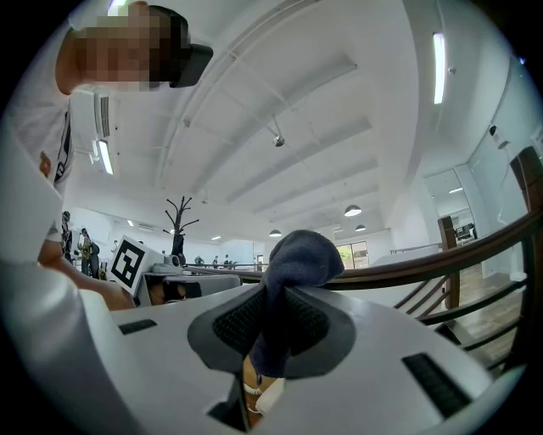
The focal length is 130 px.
1. Camera-to-pixel 269,177 range, in m? Reply in plain English.
I'd estimate 4.61 meters.
2. Does the gap between the lens and pixel 293,206 exceed 5 meters?
Yes.
3. Can the camera see the cloth right now?
Yes.
